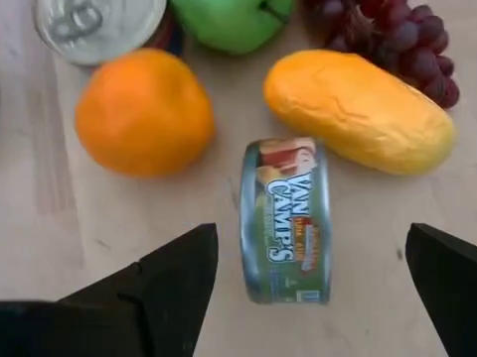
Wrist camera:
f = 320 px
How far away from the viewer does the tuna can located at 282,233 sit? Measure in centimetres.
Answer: 12.9 centimetres
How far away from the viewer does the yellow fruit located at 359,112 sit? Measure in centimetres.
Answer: 17.3 centimetres
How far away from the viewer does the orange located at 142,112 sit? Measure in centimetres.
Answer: 16.1 centimetres
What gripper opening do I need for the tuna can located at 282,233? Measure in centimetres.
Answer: 3.7 centimetres
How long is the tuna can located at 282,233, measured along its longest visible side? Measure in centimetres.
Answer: 7.2 centimetres
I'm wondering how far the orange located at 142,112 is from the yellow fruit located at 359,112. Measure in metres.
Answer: 0.113 metres
